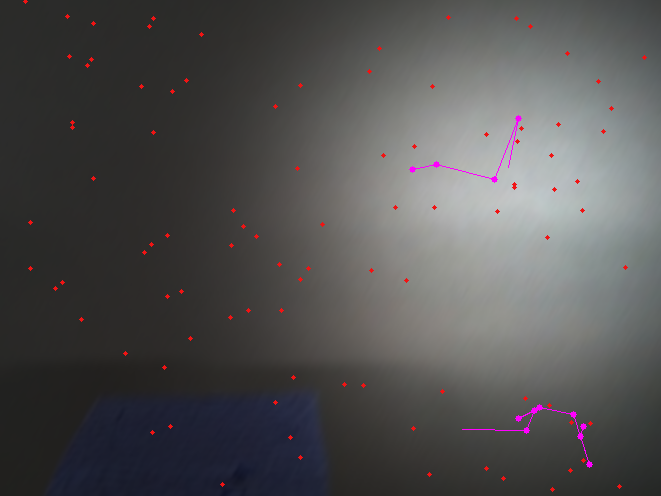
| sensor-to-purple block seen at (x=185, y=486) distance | 138mm |
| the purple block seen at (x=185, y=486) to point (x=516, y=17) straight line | 205mm |
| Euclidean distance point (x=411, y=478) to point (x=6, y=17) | 222mm |
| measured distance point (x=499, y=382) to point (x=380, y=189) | 87mm |
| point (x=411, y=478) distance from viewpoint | 275mm |
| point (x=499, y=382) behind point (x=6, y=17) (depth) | 41mm |
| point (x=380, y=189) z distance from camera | 265mm |
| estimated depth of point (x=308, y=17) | 256mm |
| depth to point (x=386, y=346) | 269mm |
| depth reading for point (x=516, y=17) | 269mm |
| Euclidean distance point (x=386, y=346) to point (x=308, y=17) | 119mm |
